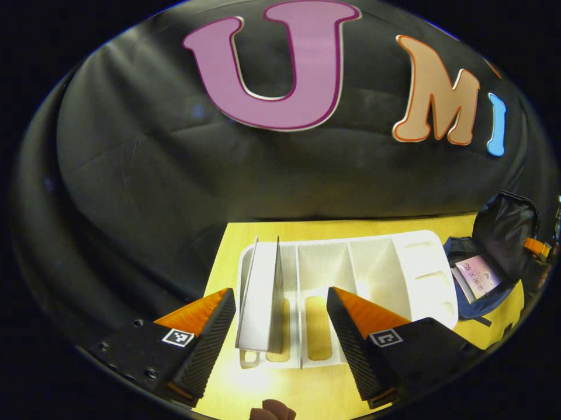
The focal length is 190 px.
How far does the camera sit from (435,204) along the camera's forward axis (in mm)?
450

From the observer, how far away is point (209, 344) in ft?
0.239

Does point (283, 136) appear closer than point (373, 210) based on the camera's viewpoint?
Yes

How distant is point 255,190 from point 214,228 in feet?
0.624

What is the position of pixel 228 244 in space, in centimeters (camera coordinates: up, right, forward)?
(-10.2, -13.8, 47.1)

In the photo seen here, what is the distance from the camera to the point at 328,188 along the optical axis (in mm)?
414

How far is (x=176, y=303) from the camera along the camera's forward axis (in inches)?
17.45

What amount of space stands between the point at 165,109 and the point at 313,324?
56.2 cm

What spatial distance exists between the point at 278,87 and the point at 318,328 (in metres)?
0.505

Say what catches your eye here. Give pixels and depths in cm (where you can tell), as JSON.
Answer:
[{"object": "pink book", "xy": [475, 275]}, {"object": "white bookshelf", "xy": [376, 274], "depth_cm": 30.4}]

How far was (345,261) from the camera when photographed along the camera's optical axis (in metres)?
0.286

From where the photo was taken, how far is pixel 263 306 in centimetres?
15.3

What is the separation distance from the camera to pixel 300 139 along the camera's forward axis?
1.050ft

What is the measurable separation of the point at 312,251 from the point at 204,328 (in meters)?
0.225

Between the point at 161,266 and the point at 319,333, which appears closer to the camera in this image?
the point at 319,333

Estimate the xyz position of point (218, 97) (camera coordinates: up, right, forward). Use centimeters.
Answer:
(22.4, -10.9, 25.8)

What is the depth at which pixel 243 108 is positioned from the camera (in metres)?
0.275
